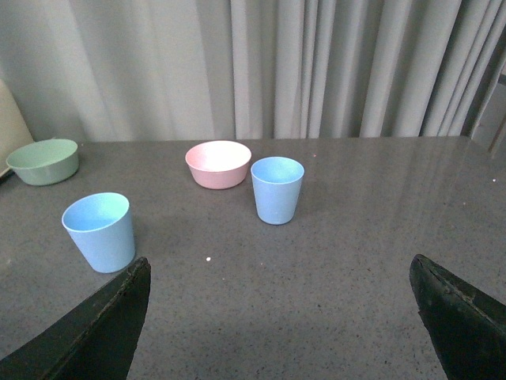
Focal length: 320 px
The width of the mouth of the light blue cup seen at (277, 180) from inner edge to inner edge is 73 mm.
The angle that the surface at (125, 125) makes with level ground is 88°.
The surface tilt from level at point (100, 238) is 83°.
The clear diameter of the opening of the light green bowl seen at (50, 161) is 111 mm.
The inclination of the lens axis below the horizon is 33°.
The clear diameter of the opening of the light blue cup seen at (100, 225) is 68 mm.
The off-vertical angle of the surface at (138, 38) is 4°.
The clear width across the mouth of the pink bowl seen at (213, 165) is 118 mm.
